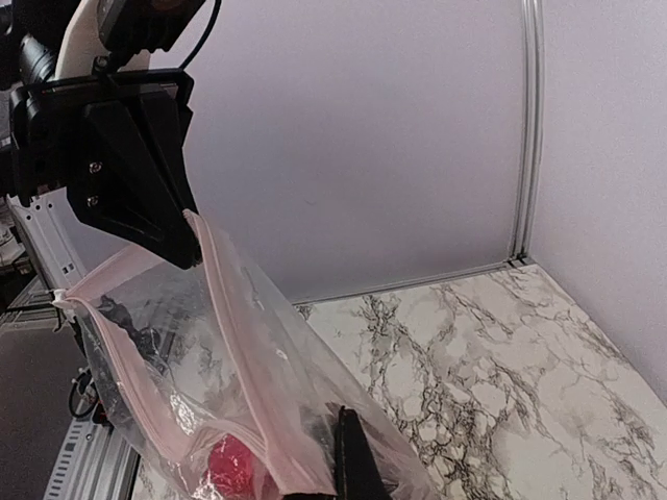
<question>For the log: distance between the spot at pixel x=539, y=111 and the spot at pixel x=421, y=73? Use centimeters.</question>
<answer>24 cm</answer>
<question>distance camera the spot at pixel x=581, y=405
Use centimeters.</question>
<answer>35 cm</answer>
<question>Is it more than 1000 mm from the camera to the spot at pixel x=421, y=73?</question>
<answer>no</answer>
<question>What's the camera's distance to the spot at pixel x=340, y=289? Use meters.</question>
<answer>0.72 m</answer>
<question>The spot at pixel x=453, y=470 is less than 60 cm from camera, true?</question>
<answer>yes</answer>
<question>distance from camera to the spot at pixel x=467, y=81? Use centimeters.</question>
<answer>54 cm</answer>
